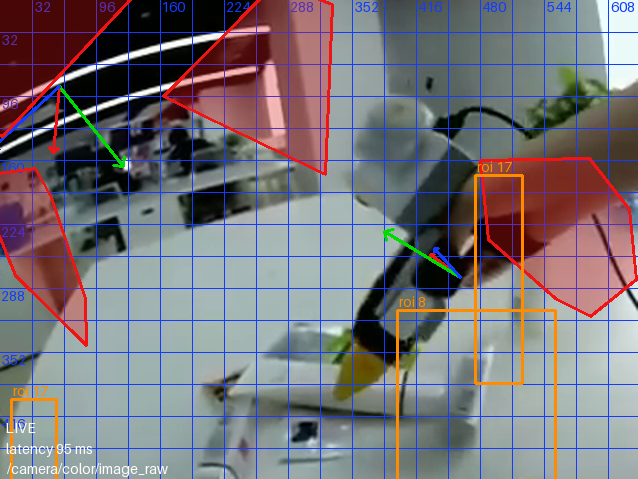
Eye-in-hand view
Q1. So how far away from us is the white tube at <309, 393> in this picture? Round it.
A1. 31 cm

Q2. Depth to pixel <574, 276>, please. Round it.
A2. 48 cm

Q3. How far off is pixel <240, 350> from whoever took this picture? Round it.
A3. 43 cm

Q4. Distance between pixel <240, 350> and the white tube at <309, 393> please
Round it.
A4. 15 cm

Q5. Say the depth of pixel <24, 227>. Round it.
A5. 223 cm

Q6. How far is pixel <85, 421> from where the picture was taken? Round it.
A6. 34 cm

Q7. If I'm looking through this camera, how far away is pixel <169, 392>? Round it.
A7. 37 cm

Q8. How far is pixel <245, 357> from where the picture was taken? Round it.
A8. 42 cm

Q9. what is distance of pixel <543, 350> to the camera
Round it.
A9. 34 cm

